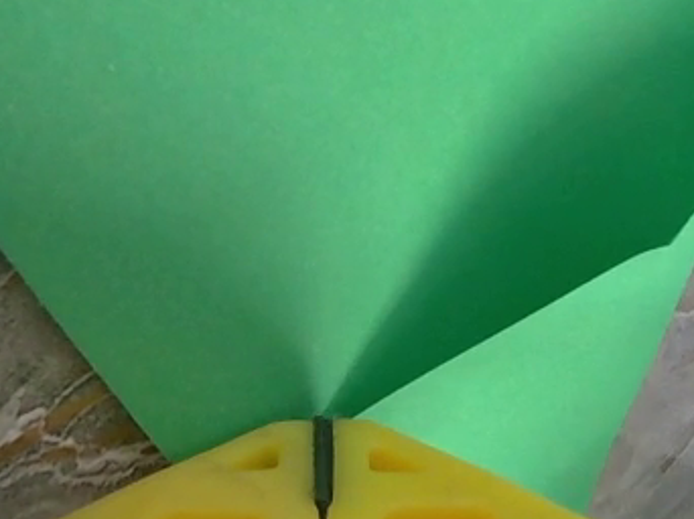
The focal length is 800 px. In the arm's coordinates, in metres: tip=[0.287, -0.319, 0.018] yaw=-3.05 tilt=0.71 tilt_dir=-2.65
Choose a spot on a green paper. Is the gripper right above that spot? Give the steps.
Green paper: pixel (297, 11)
Spot straight below the gripper: (302, 455)
Gap right in the image ≈ 0.001 m
Gap up in the image ≈ 0.052 m
Image right, in the arm's axes = (cos(yaw), sin(yaw)) = (cos(-3.05), sin(-3.05)) = (-0.996, -0.091)
Image up, in the arm's axes = (-sin(yaw), cos(yaw)) = (0.091, -0.996)
Move = gap right × image right + gap up × image up = 0.001 × (-0.996, -0.091) + 0.052 × (0.091, -0.996) = (0.004, -0.052) m
Target = tip + move = (0.287, -0.319) + (0.004, -0.052) = (0.291, -0.371) m
Distance to move = √(0.004² + (-0.052)²) = 0.052 m
Lined up (within 0.02 m)? 0.052 ≥ 0.02, so no
